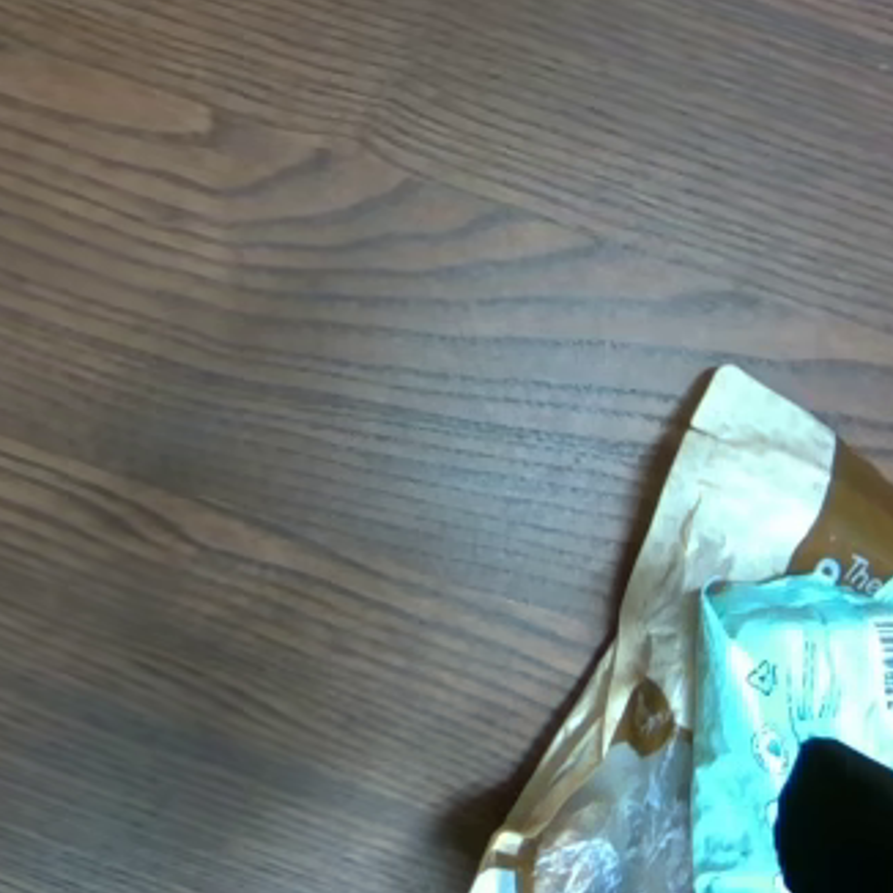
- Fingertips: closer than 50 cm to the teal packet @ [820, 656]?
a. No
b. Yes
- b. Yes
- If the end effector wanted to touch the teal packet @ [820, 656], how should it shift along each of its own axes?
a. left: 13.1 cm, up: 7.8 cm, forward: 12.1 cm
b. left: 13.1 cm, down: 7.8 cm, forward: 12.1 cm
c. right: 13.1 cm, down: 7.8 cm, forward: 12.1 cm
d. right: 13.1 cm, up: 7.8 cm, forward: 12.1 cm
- c. right: 13.1 cm, down: 7.8 cm, forward: 12.1 cm
